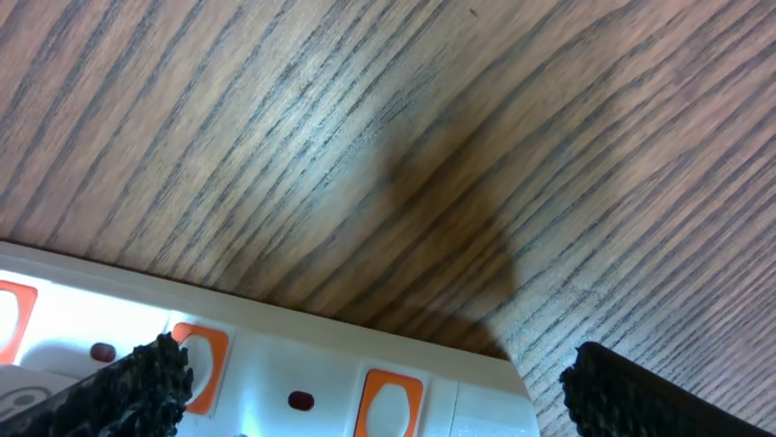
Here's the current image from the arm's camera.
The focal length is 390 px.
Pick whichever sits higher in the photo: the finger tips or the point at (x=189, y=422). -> The finger tips.
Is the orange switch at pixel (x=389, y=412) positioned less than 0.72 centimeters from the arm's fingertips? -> No.
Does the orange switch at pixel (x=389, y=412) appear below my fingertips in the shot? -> Yes.
